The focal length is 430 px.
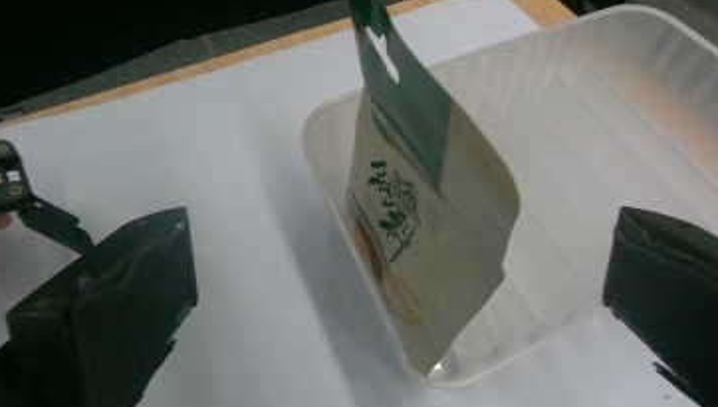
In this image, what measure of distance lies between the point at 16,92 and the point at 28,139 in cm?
104.5

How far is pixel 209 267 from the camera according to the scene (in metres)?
0.276

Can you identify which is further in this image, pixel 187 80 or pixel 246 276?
pixel 187 80

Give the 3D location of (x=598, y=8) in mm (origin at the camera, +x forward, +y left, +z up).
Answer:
(1204, -679, 552)

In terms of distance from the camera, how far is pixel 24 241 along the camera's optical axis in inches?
11.37

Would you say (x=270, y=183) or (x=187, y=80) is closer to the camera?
(x=270, y=183)

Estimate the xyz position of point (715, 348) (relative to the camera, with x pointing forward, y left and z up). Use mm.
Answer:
(65, -54, -22)

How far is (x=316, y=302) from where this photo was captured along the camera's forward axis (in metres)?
0.261

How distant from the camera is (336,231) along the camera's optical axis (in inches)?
11.28

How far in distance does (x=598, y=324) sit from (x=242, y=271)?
0.215 m

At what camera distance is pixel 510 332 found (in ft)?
0.814

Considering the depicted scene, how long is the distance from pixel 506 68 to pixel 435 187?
6.30 inches

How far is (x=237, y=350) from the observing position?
0.248 metres

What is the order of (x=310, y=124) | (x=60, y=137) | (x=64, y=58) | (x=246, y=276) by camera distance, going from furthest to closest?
1. (x=64, y=58)
2. (x=60, y=137)
3. (x=246, y=276)
4. (x=310, y=124)

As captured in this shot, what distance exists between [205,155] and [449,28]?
9.76 inches

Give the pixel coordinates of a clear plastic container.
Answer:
[637, 50]

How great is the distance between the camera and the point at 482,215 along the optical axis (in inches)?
4.23

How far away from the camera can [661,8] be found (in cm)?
146.9
